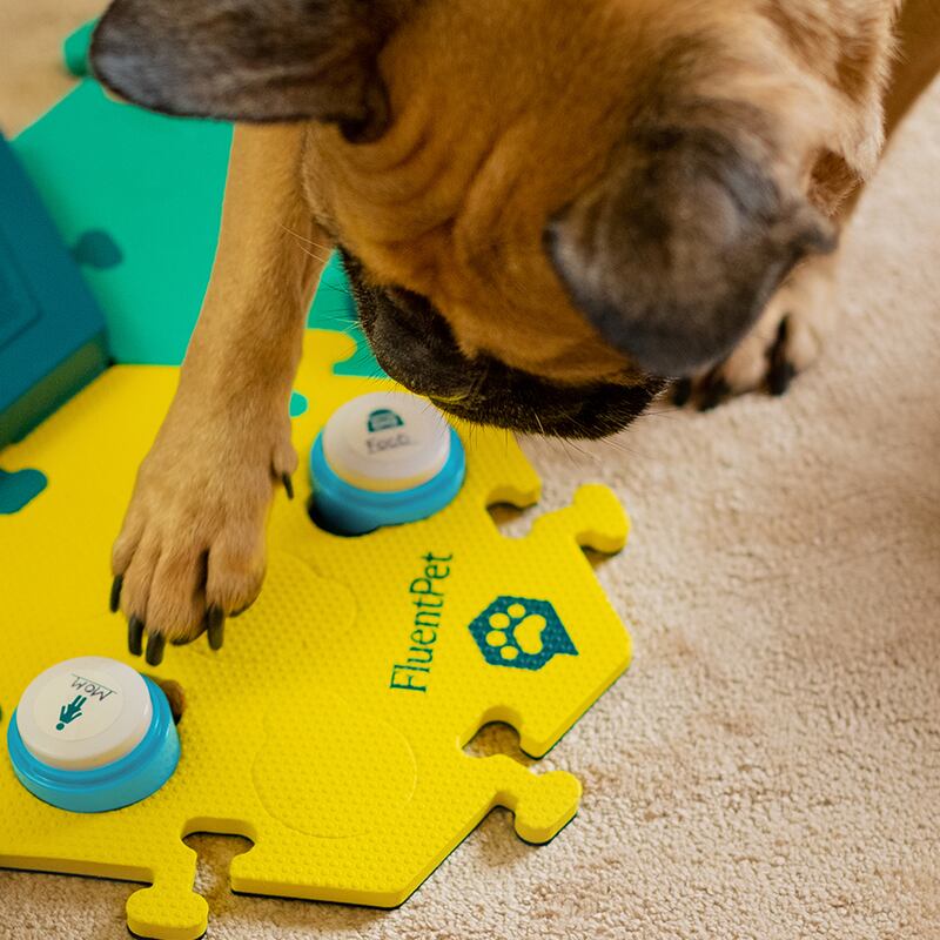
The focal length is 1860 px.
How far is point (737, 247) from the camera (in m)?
0.463
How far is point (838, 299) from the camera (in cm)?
85.2
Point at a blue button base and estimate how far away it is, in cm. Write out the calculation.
Location: (109, 776)
Edges: (25, 786), (179, 750)
Apparent size = √((179 − 25)² + (786 − 750)²) = 158 px
True size ≈ 5.4 cm
Depth = focal length × true size / apparent size = 1860 × 5.4 / 158 = 63.6 cm
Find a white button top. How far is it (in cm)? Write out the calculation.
Location: (84, 713)
Edges: (19, 731), (149, 695)
Apparent size = √((149 − 19)² + (731 − 695)²) = 135 px
True size ≈ 4.6 cm
Depth = focal length × true size / apparent size = 1860 × 4.6 / 135 = 63.4 cm
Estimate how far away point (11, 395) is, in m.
0.726
